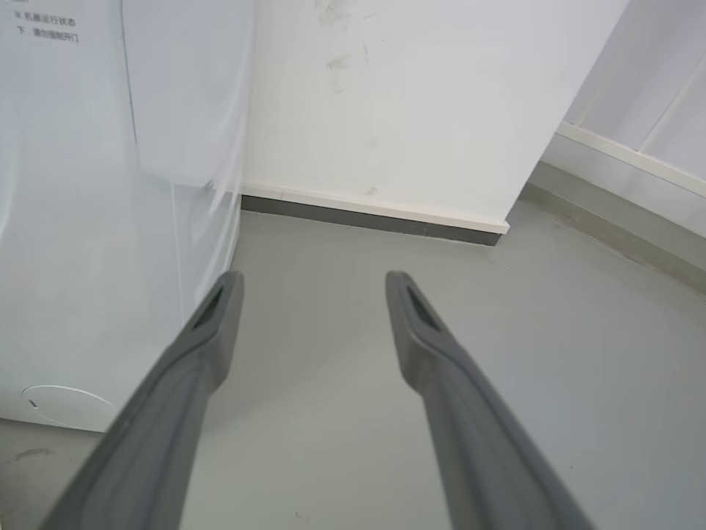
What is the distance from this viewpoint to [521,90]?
0.780 metres

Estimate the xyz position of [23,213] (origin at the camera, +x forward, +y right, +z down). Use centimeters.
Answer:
(21.1, -21.6, -3.4)

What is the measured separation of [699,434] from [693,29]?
3.668 ft

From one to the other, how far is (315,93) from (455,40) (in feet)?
0.949

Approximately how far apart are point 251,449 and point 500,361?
477 mm

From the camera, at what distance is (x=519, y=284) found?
0.918 meters

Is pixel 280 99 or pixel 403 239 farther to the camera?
pixel 403 239

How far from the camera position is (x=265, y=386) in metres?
0.556

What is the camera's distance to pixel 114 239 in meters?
0.232

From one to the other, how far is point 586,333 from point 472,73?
59.8 cm

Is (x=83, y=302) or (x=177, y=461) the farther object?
(x=83, y=302)

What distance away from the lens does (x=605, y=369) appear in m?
0.760

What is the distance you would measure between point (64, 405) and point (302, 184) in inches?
25.88

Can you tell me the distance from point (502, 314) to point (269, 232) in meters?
0.553

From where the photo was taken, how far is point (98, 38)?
0.517 ft

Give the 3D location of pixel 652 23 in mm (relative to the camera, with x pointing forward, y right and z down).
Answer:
(1127, 894, -719)

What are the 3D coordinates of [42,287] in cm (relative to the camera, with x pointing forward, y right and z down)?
(25.3, -24.2, 1.8)

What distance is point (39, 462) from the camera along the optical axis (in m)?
0.393

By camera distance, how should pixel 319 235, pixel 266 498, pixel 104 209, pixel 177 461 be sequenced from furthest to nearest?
pixel 319 235 > pixel 266 498 > pixel 104 209 > pixel 177 461

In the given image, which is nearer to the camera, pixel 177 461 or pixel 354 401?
pixel 177 461

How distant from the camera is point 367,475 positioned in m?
0.497

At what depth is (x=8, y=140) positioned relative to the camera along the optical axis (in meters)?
0.187

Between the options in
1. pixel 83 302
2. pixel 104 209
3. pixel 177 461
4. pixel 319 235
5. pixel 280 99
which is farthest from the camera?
pixel 319 235
